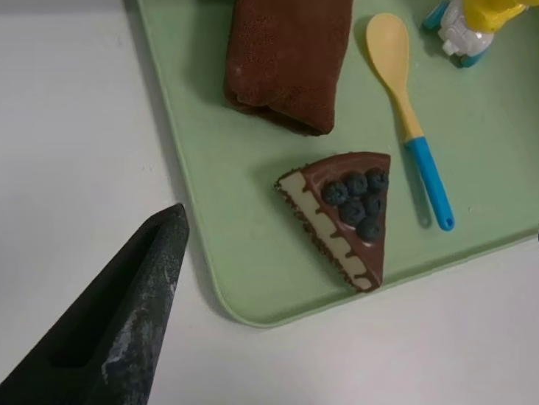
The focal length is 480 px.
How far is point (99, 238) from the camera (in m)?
0.282
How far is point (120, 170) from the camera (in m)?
0.293
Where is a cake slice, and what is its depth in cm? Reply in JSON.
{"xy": [334, 190], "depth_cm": 29.3}
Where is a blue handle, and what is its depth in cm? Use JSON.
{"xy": [416, 146], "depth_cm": 37.1}
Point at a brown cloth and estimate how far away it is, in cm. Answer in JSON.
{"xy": [291, 18], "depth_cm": 29.6}
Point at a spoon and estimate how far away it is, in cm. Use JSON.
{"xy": [386, 35], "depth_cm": 38.0}
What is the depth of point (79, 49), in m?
0.294
